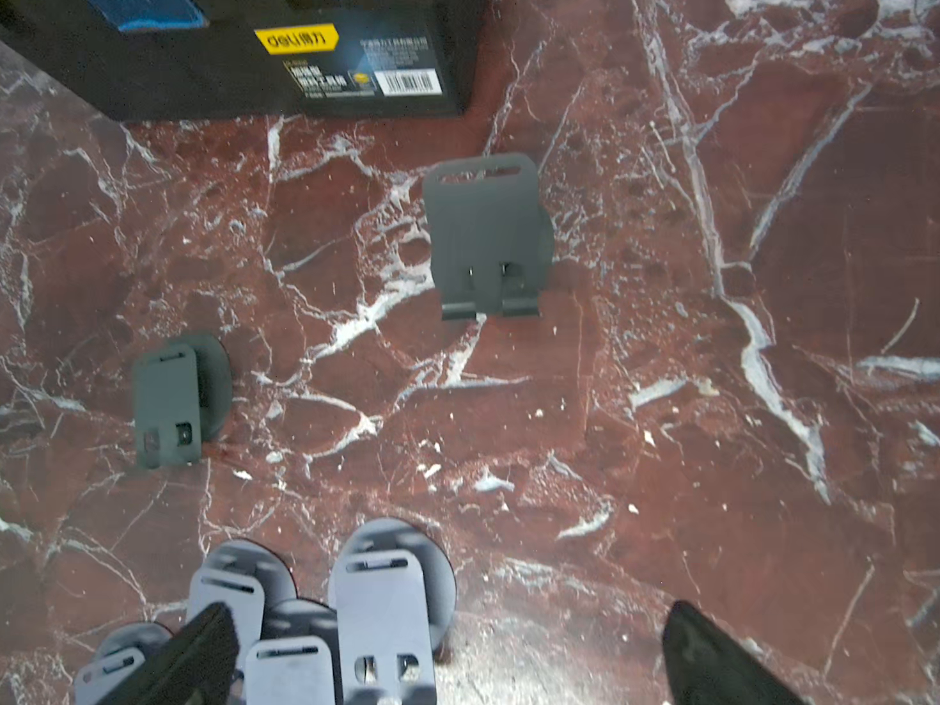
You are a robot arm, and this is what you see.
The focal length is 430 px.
Measured from the fingertips, the dark grey phone stand at [491, 228] is 18.6 cm away.
